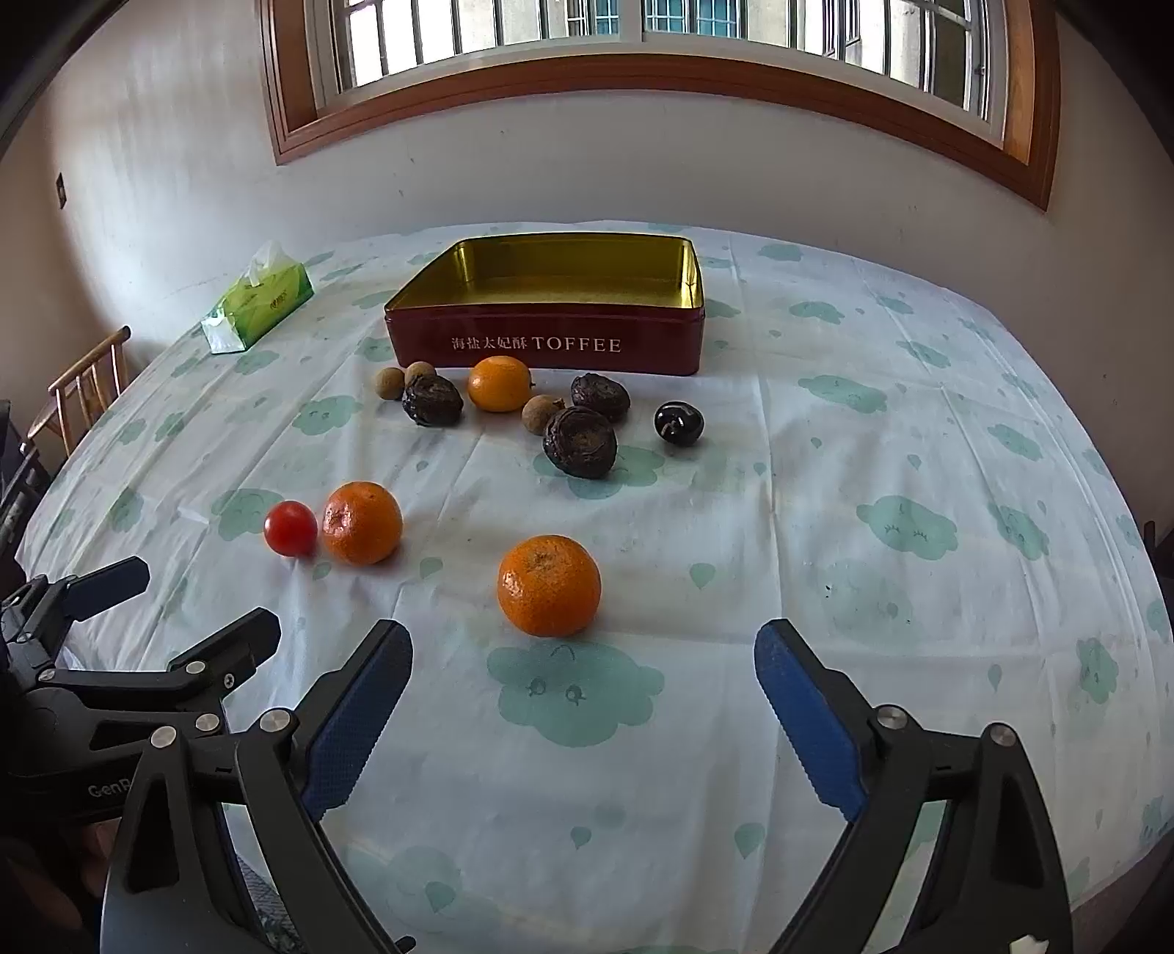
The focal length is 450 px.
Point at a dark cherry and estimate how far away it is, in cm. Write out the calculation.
Location: (679, 423)
Edges: (655, 412), (700, 434)
Span in the image = sqrt((700 - 655)^2 + (434 - 412)^2) = 50 px
Actual span ≈ 2.8 cm
Distance from the camera = focal length * actual span / span in the image = 450 * 2.8 / 50 = 25.2 cm
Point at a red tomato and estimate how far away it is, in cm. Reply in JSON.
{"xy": [290, 528], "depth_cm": 19.9}
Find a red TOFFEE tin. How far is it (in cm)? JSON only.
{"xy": [547, 346], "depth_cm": 29.5}
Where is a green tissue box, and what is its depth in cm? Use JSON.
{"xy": [257, 304], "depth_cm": 39.0}
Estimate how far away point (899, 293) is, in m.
0.438
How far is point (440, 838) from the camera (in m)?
0.126
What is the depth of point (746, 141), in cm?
50.6
